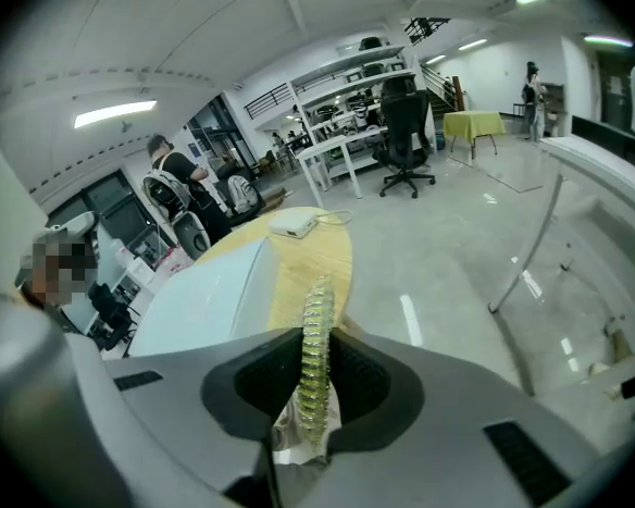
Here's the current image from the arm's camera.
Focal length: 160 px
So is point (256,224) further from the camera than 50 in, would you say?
No.
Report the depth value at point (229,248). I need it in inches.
20.0 in.
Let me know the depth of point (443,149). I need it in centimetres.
222.6 cm.
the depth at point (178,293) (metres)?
0.295 m.
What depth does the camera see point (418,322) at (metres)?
0.774 m.
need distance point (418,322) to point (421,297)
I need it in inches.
6.2 in.
